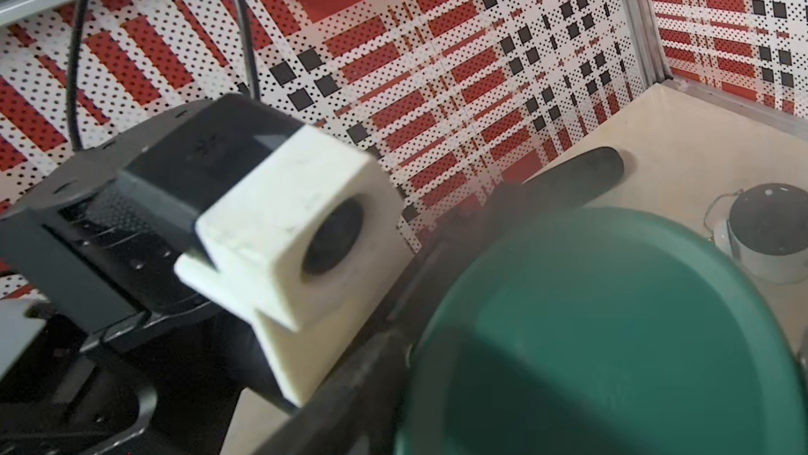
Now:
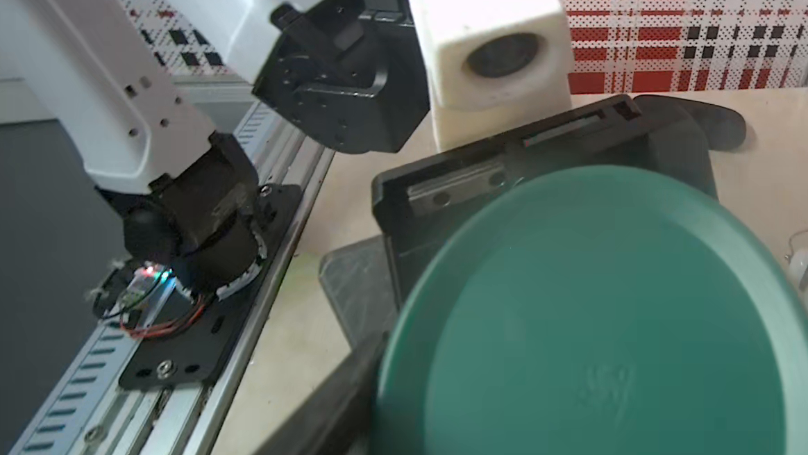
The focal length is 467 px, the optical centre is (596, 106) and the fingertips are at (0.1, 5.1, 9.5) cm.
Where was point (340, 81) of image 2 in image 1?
[83, 442]
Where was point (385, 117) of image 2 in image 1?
[176, 443]
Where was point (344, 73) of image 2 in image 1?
[83, 427]
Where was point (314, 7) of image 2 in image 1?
[1, 381]
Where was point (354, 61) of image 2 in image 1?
[93, 404]
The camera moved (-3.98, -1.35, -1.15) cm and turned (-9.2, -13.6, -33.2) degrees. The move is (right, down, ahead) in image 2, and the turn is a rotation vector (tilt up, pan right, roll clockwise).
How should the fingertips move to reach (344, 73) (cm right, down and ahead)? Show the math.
Match in image 1: (83, 427)
Lens distortion: small
Corrected for the turn = (83, 427) rotated by (9.2, 13.6, 33.2) degrees = (244, 60)
Disparity in x = 244 − 344 = -100 px
Pixels from centre = 244 − 596 = -352 px
Depth = (focal length × move right − pixels from centre × move ahead) / disparity = (467 × (-3.98) − (-352) × (-1.15)) / (-100) = (-1858.66 − 404.8) / (-100) = -2263.46 / (-100) = 22.6 cm
Right of the camera = (x − centre x) × depth / focal length = (344 − 596) × 22.6 / 467 = -12.2 cm
Down from the camera = (y − centre y) × depth / focal length = (73 − 106) × 22.6 / 467 = -1.6 cm
Offset = (right, down, depth) − fingertips = (-12.2, -1.6, 22.6) − (0.1, 5.1, 9.5) = (-12.3, -6.7, 13.1) cm
Between the fingers? no
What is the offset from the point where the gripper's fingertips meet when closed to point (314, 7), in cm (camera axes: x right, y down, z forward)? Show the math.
Match in image 1: (1, 381)
Lens distortion: small
Corrected for the turn = (1, 381) rotated by (9.2, 13.6, 33.2) degrees = (214, -4)
Disparity in x = 214 − 314 = -100 px
Pixels from centre = 214 − 596 = -382 px
Depth = (focal length × move right − pixels from centre × move ahead) / disparity = (467 × (-3.98) − (-382) × (-1.15)) / (-100) = (-1858.66 − 439.3) / (-100) = -2297.96 / (-100) = 23.0 cm
Right of the camera ≈ -14.0 cm
Down from the camera ≈ -4.5 cm
Offset = (right, down, depth) − fingertips = (-14.0, -4.5, 23.0) − (0.1, 5.1, 9.5) = (-14.1, -9.6, 13.5) cm
Between the fingers? no
